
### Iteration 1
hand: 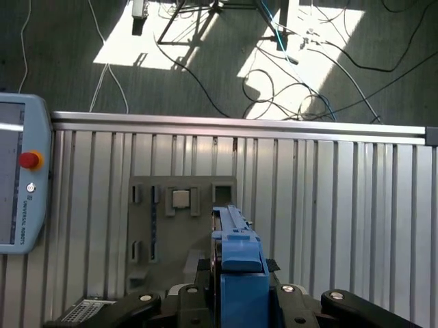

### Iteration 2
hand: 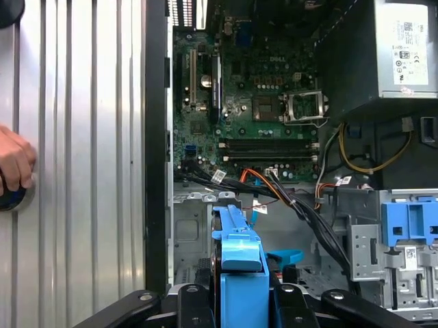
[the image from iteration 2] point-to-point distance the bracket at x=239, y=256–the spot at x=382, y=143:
42.9 centimetres.
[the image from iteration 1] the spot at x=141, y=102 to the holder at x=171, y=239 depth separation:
86.2 centimetres.
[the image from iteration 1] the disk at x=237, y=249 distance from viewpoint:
12.7 centimetres.
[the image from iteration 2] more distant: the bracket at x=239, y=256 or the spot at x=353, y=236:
The spot at x=353, y=236.
